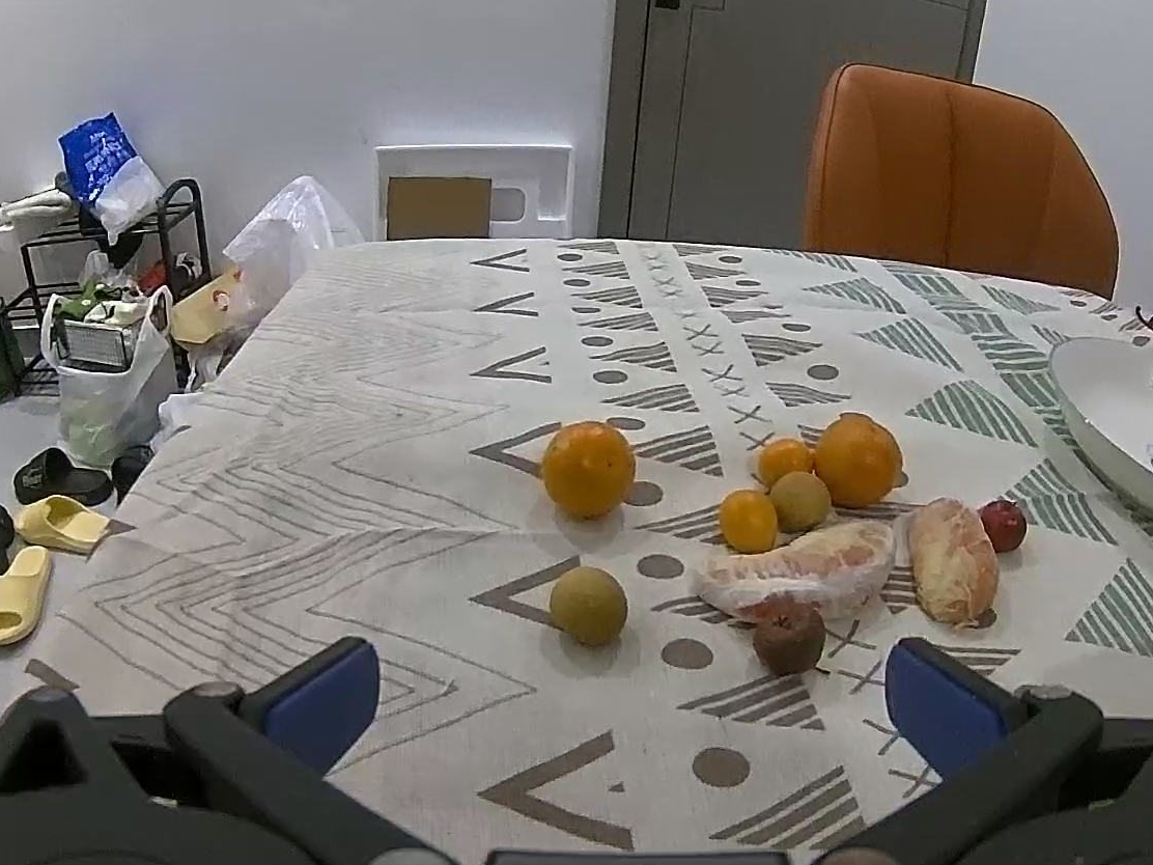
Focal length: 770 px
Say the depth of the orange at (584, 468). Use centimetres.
31.3 cm
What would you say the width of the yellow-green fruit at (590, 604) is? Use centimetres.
2.8 cm
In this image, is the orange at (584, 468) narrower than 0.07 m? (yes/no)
yes
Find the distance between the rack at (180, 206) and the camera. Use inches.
61.8 in
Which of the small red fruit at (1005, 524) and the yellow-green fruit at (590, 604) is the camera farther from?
the small red fruit
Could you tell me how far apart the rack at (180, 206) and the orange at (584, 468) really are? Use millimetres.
1781 mm
